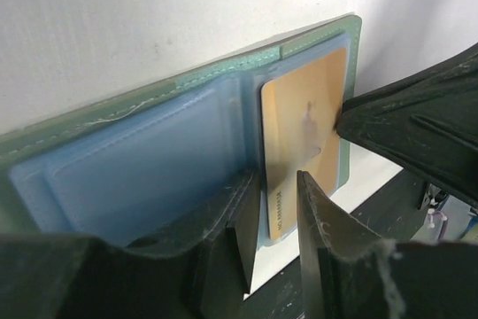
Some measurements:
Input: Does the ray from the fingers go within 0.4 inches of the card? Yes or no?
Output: no
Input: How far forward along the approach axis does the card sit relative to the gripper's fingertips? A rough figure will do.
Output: 1 inch
